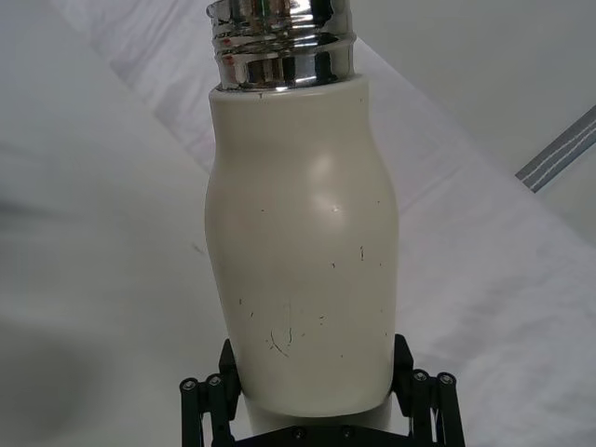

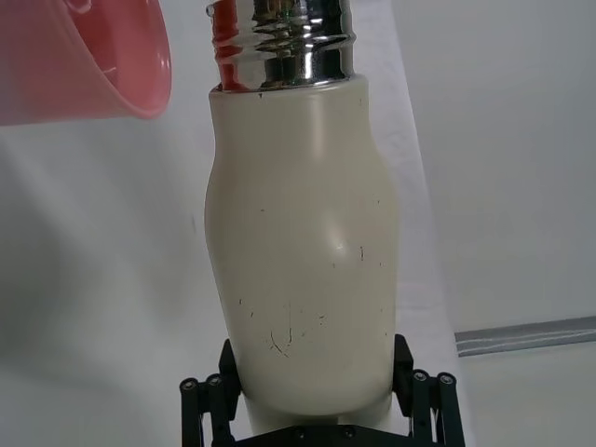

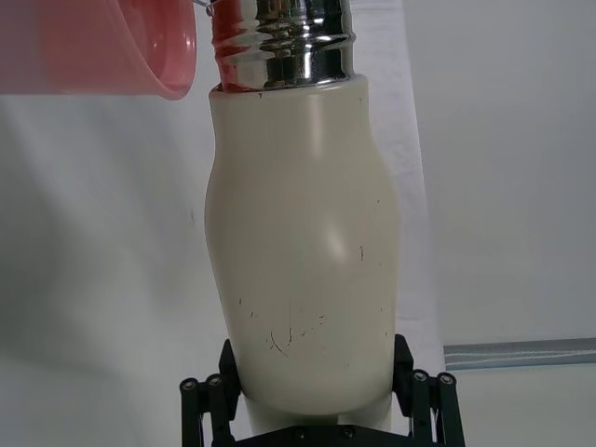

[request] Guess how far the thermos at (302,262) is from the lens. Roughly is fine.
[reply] 11 cm
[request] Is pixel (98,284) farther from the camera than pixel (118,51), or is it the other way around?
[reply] Pixel (98,284)
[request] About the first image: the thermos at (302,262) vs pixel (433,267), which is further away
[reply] Pixel (433,267)
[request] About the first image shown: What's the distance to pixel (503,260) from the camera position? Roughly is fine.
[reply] 52 cm
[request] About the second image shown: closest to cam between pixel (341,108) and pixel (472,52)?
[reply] Pixel (341,108)
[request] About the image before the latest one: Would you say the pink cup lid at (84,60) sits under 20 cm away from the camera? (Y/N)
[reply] Y
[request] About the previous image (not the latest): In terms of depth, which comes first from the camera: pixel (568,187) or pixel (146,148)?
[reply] Pixel (146,148)
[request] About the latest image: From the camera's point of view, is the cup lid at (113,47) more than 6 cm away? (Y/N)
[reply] Y
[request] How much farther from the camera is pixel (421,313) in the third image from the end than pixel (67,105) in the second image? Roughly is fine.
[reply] 46 cm
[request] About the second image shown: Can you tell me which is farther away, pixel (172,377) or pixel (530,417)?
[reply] Pixel (530,417)
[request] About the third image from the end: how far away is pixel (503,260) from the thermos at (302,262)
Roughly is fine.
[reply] 50 cm
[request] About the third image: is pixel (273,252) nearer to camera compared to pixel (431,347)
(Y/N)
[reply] Y
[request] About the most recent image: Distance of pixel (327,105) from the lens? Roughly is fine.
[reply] 10 cm
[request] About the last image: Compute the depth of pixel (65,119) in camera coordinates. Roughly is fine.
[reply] 19 cm
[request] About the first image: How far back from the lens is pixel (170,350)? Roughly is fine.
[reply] 29 cm
